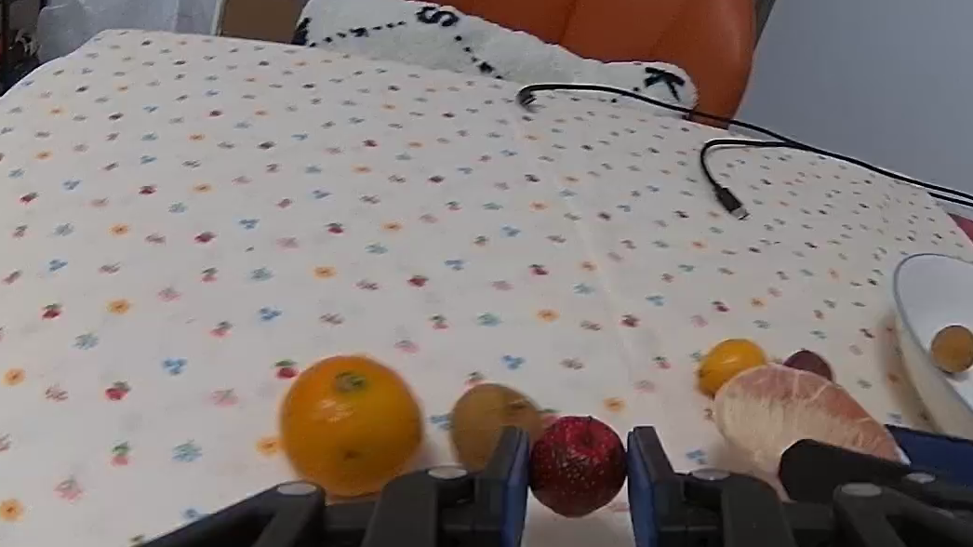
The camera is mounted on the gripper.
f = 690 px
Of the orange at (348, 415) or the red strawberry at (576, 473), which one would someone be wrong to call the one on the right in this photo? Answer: the orange
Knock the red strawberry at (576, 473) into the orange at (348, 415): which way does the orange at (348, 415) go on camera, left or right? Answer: left
